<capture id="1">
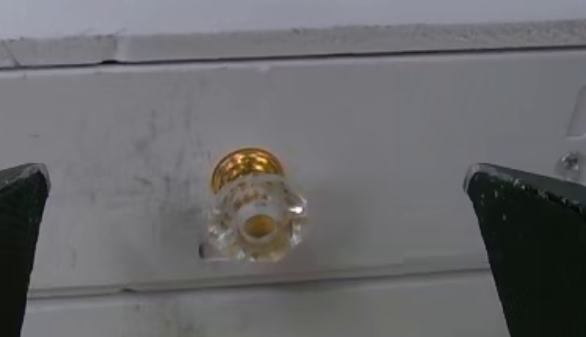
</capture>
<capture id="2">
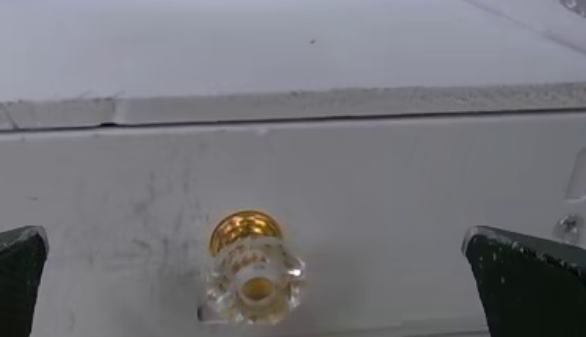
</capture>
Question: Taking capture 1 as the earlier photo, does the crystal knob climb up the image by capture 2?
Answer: No.

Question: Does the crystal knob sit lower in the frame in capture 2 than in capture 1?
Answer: Yes.

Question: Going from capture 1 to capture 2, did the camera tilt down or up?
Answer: Up.

